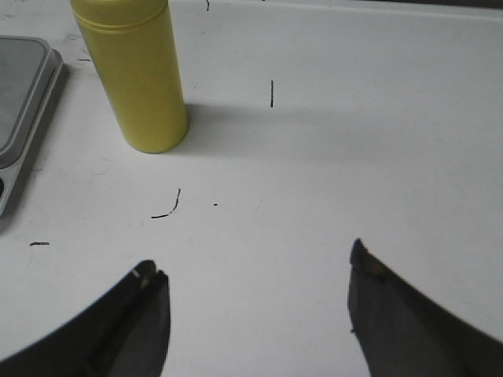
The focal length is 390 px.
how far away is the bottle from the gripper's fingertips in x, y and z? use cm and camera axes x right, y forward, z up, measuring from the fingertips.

(-8.1, 13.3, 12.6)

